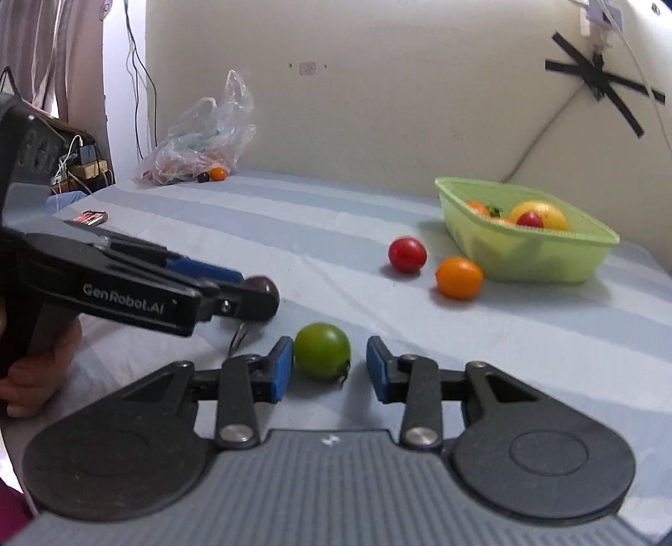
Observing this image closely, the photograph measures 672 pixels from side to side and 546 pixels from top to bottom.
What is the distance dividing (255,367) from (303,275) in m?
0.146

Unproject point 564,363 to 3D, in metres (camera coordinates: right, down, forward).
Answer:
(0.144, 0.057, 0.146)

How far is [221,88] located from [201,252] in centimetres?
50.8

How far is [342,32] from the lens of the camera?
1.397 ft

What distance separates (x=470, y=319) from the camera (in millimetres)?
192

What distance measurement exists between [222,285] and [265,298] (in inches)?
1.25

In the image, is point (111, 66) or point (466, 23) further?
point (111, 66)

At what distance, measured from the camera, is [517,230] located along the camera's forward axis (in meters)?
0.192

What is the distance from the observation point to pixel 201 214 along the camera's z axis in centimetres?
37.8

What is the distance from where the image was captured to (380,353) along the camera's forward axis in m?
0.120

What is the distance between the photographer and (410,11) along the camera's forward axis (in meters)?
0.358

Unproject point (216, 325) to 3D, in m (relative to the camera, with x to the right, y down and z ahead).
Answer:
(-0.072, 0.035, 0.191)

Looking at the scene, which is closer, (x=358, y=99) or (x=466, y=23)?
(x=466, y=23)

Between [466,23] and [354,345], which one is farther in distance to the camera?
[466,23]

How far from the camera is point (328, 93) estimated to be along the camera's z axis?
49.4 centimetres

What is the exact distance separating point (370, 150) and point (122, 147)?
2.307 ft

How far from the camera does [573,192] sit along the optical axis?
14.40 inches

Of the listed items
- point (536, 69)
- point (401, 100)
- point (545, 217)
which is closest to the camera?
point (545, 217)

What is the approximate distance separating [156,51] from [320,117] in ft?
1.914

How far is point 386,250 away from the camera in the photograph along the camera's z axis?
283 millimetres

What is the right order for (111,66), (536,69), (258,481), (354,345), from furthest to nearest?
1. (111,66)
2. (536,69)
3. (354,345)
4. (258,481)

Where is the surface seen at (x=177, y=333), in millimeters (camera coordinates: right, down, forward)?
(-63, 26, 118)

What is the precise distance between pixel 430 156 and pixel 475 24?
24.1 cm
